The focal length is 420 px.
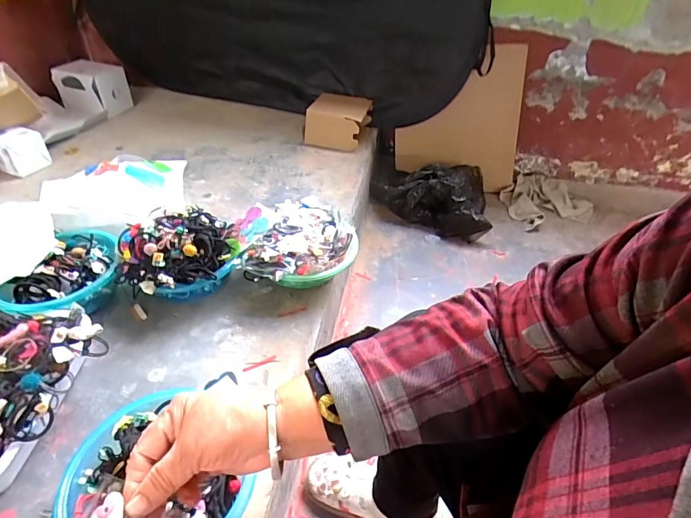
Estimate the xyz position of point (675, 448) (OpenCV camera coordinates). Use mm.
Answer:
(145, 83, 184)

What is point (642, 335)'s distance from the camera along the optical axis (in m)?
0.23

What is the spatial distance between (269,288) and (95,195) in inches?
17.14

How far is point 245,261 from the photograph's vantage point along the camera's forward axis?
0.81 metres

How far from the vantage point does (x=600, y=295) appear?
260 millimetres

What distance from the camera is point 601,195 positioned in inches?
61.51

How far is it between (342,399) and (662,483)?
0.19 m

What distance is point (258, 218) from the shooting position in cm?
87.1

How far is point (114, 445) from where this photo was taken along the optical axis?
550mm

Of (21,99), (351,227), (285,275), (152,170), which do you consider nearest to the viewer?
(285,275)

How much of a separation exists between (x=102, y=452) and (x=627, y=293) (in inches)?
24.04

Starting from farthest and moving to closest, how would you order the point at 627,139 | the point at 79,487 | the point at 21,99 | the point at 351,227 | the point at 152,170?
the point at 627,139, the point at 21,99, the point at 152,170, the point at 351,227, the point at 79,487

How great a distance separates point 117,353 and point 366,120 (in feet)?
3.66

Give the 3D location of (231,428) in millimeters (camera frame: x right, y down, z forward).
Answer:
(-79, 118, 291)

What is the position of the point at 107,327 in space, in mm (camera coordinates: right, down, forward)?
(-437, 125, 764)

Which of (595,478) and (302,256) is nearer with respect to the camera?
(595,478)

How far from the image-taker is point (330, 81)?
1.53 meters

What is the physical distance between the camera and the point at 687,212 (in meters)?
0.23

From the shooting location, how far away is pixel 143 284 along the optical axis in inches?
28.86

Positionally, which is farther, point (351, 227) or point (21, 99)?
point (21, 99)

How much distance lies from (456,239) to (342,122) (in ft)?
1.74

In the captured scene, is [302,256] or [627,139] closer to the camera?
[302,256]

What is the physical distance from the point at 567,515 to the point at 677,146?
69.10 inches
